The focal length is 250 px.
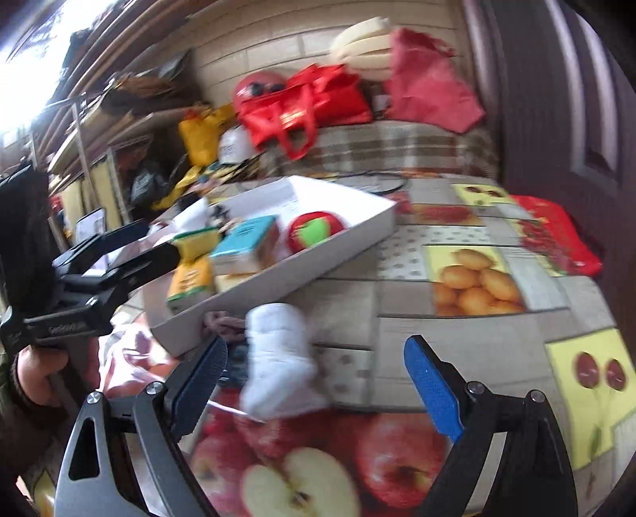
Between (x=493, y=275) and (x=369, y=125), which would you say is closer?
(x=493, y=275)

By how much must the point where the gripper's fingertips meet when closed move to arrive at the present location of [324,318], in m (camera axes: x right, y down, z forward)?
(0.006, 0.006, 0.083)

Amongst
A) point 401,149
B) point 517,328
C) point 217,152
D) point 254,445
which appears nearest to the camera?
point 254,445

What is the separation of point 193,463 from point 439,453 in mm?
155

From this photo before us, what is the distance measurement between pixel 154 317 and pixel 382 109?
0.870m

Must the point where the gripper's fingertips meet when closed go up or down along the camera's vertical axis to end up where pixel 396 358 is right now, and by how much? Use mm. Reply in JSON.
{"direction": "down", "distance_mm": 29}

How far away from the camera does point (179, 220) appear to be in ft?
0.978

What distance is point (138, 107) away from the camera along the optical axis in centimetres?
58.8

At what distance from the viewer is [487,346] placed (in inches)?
6.02

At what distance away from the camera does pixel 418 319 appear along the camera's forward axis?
0.193 m

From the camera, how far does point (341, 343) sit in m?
0.187

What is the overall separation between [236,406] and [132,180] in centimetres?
125.7

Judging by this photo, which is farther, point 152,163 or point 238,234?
point 152,163

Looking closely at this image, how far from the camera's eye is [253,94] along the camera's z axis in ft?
2.295

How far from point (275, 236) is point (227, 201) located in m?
0.214

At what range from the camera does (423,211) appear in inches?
14.12

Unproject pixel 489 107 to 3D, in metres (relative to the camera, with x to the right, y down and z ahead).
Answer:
(0.540, -0.504, 0.490)

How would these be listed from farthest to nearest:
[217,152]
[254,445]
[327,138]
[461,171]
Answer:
[217,152], [327,138], [461,171], [254,445]

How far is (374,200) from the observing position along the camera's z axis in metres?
0.312

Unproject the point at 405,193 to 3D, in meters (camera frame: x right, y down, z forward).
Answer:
(0.172, -0.144, 0.430)

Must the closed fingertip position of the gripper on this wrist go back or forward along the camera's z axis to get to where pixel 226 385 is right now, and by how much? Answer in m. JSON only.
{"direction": "forward", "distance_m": 0.033}

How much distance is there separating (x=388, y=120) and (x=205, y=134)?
0.706 meters

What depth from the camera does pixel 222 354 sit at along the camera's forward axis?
0.104 metres

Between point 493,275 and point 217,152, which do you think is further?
point 217,152

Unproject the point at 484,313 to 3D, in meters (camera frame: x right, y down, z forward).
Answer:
(0.152, 0.039, 0.179)

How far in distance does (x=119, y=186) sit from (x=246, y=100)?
2.415ft

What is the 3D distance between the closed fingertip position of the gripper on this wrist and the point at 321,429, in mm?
63
